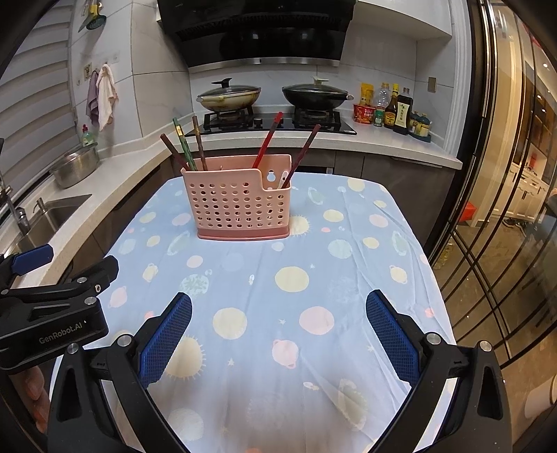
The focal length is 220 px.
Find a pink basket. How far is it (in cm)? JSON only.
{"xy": [233, 206], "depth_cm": 36.4}
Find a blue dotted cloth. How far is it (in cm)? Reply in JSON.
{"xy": [279, 363], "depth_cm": 23.8}
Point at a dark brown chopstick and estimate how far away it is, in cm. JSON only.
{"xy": [200, 147], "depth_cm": 34.7}
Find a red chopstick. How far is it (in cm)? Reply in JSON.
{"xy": [279, 115], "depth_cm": 32.1}
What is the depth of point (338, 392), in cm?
20.4
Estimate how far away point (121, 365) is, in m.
0.047
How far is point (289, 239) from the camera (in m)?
0.414
